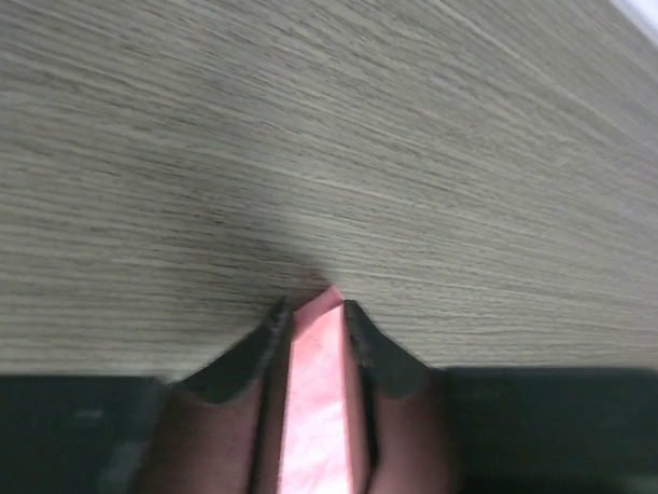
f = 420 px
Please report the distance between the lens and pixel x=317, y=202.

Around 14.6 centimetres.

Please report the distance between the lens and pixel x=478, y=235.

Around 18.8 centimetres.

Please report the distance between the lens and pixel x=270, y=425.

Around 7.5 centimetres.

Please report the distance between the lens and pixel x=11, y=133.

Around 10.2 centimetres.

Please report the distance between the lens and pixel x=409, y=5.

Around 14.0 centimetres.

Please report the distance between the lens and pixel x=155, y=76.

Around 11.3 centimetres.

